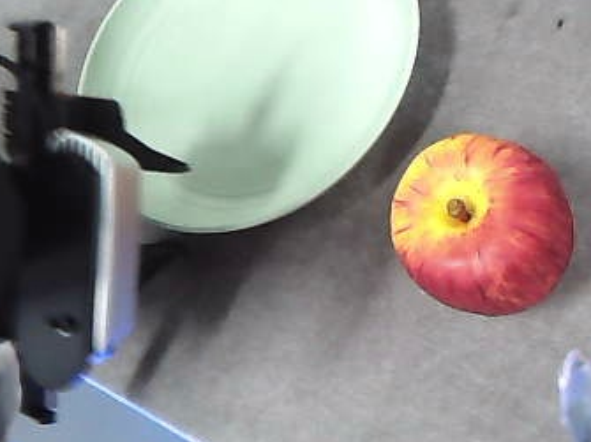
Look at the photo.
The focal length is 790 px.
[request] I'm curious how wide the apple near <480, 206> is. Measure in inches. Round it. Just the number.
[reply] 3
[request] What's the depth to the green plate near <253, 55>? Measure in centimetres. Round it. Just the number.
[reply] 45
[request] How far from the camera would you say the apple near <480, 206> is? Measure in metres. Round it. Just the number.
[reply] 0.30
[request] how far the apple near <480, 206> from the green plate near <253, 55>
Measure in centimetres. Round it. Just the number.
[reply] 20
